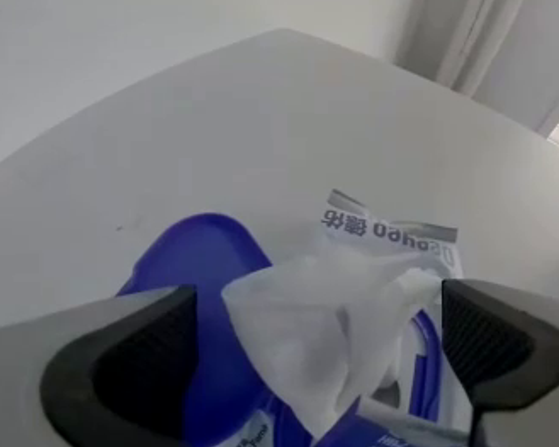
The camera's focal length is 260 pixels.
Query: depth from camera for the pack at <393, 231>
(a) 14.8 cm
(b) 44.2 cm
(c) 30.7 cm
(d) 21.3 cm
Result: (a) 14.8 cm
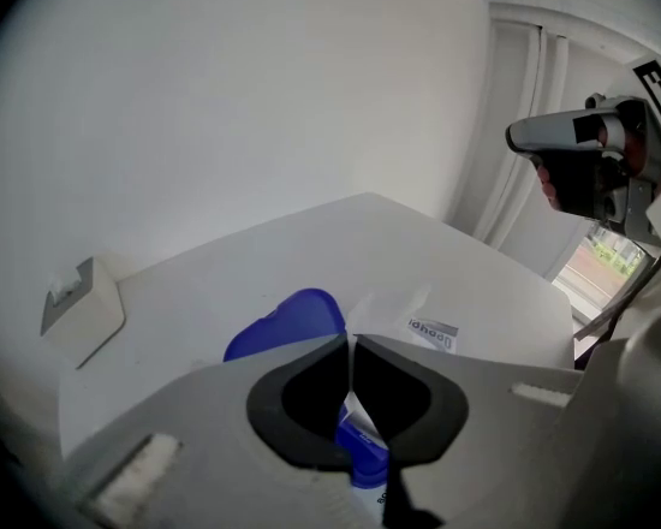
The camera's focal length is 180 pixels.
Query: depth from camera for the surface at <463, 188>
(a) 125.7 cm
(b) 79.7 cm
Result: (a) 125.7 cm
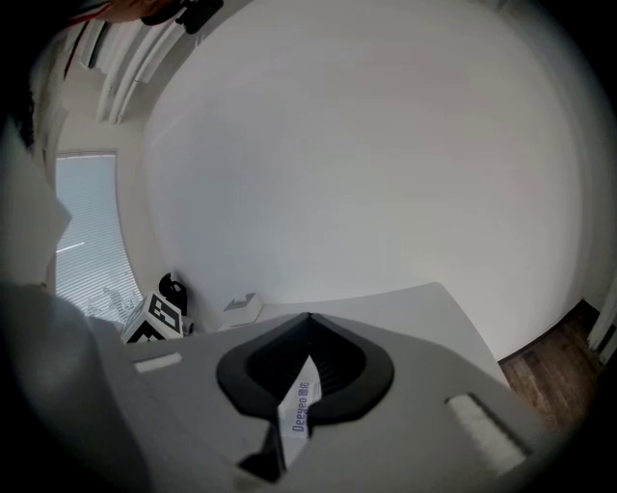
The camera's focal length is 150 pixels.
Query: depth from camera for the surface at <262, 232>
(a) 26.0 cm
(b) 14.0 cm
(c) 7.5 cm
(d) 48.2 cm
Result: (d) 48.2 cm
